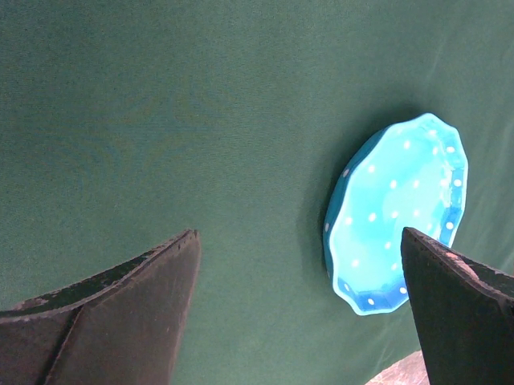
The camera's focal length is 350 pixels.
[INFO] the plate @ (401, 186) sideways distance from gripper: right: 9.6cm
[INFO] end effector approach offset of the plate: 13.5cm
